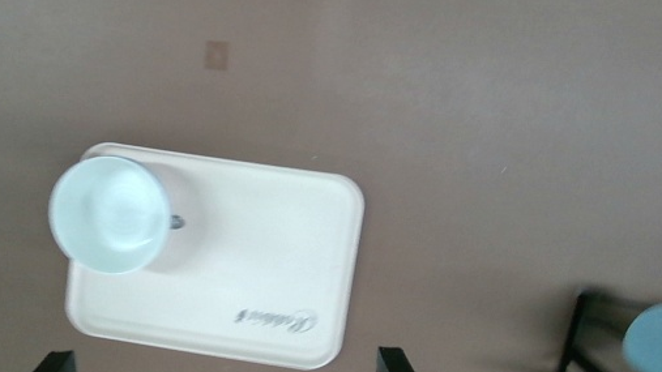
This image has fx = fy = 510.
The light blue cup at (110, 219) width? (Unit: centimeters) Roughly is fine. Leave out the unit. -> 12
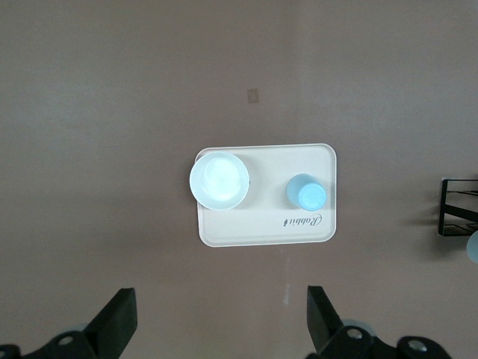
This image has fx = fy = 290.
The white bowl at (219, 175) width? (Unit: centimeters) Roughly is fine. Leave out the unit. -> 12
